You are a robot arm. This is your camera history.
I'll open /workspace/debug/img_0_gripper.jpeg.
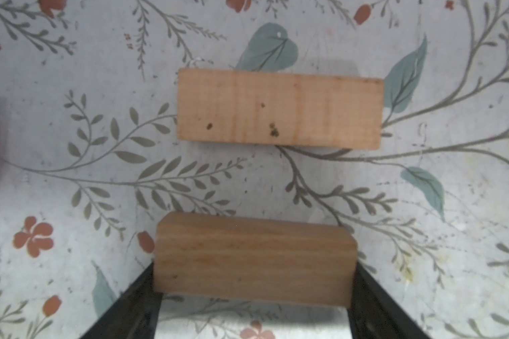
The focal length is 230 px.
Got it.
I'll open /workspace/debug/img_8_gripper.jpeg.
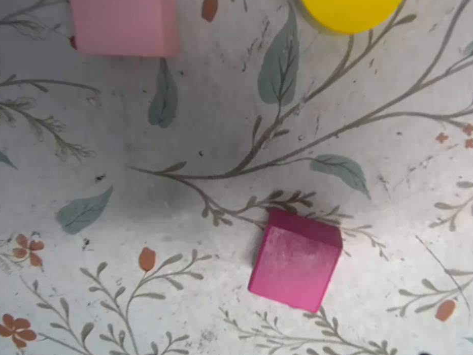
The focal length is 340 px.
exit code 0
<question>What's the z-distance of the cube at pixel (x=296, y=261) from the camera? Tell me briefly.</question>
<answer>Looks like 130 millimeters.</answer>
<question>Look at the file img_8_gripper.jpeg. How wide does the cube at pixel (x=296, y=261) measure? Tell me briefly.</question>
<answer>That'd be about 29 millimeters.</answer>
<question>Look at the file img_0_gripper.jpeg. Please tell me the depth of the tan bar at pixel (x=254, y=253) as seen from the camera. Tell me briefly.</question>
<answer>85 millimeters from the camera.</answer>
